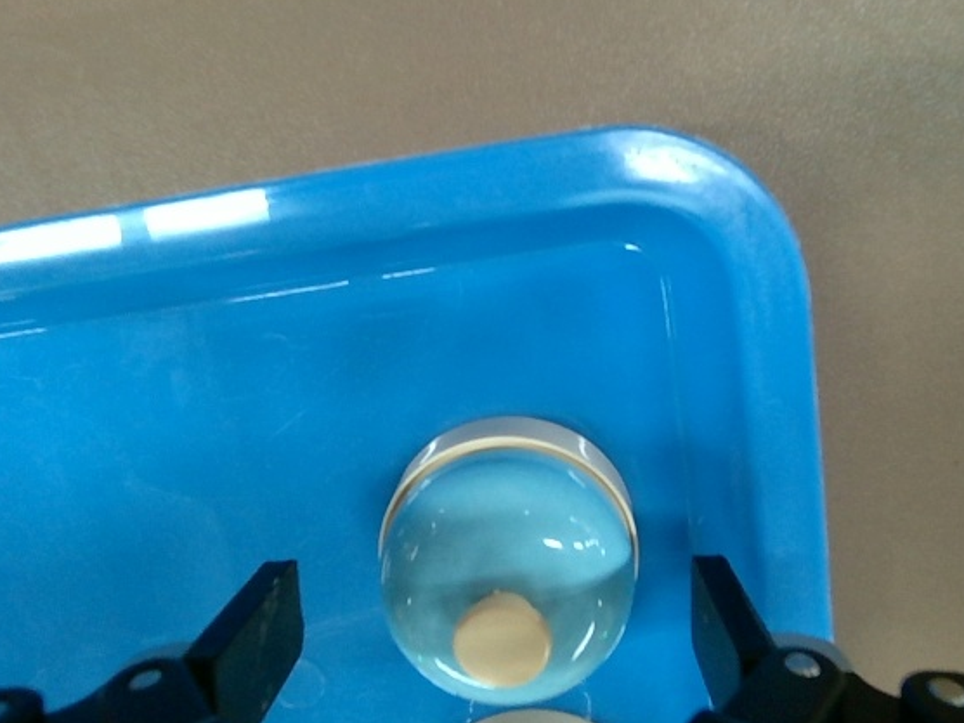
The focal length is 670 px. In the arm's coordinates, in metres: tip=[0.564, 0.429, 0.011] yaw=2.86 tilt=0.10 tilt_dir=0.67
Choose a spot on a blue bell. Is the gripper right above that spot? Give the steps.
Blue bell: pixel (510, 559)
Spot straight below the gripper: (495, 571)
Error right in the picture ~ 0.007 m
Error up in the picture ~ 0.017 m
Picture right, in the arm's axes = (cos(yaw), sin(yaw)) = (cos(2.86), sin(2.86)) = (-0.961, 0.278)
Picture up, in the arm's axes = (-sin(yaw), cos(yaw)) = (-0.278, -0.961)
Move = error right * picture right + error up * picture up = 0.007 * (-0.961, 0.278) + 0.017 * (-0.278, -0.961) = (-0.011, -0.014) m
New position = tip + move = (0.564, 0.429) + (-0.011, -0.014) = (0.553, 0.415) m
Length of the move = sqrt((-0.011)**2 + (-0.014)**2) = 0.018 m
Lined up (within 0.02 m)? 0.018 < 0.02, so yes
